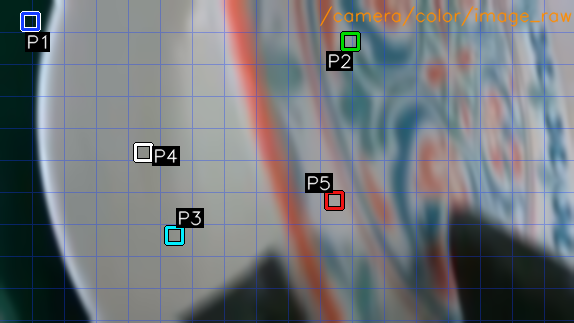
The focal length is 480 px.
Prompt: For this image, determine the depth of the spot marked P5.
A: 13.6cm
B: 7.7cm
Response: B

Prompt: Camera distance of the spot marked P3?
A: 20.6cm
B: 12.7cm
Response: B

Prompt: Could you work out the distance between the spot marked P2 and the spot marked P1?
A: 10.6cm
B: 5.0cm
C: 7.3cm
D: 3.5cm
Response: C

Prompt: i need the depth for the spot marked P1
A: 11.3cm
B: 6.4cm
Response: A

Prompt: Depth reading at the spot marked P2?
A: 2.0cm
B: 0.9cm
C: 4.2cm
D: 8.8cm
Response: D

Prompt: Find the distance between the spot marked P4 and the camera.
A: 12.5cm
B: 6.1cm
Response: A

